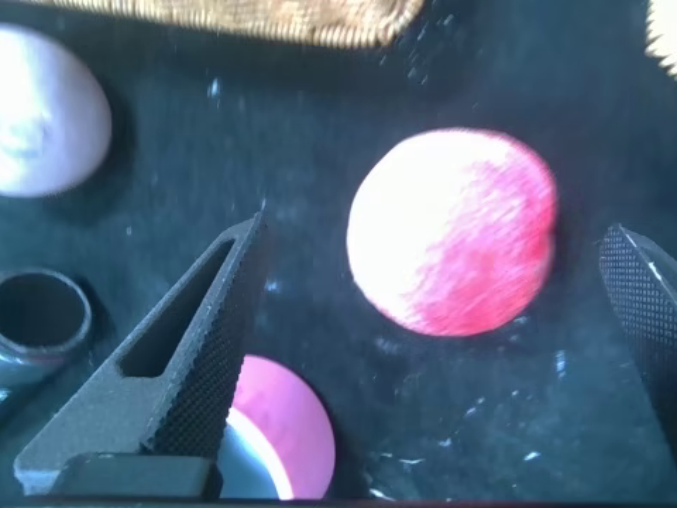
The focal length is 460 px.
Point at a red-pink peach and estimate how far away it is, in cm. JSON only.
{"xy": [453, 233], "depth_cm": 12.1}
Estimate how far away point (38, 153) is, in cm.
18.5
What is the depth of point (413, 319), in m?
0.14
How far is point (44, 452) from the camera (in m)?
0.06
